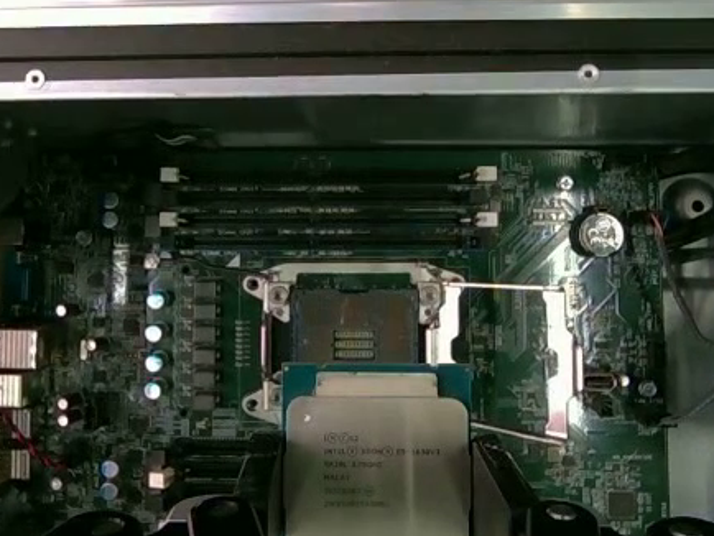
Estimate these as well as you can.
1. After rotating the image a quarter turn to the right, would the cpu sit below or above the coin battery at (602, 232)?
Above
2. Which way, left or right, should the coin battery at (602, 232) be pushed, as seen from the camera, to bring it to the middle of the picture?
Left
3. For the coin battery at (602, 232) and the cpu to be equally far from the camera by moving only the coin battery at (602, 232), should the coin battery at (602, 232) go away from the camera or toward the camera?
Toward the camera
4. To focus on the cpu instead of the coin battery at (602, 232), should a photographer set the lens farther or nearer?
Nearer
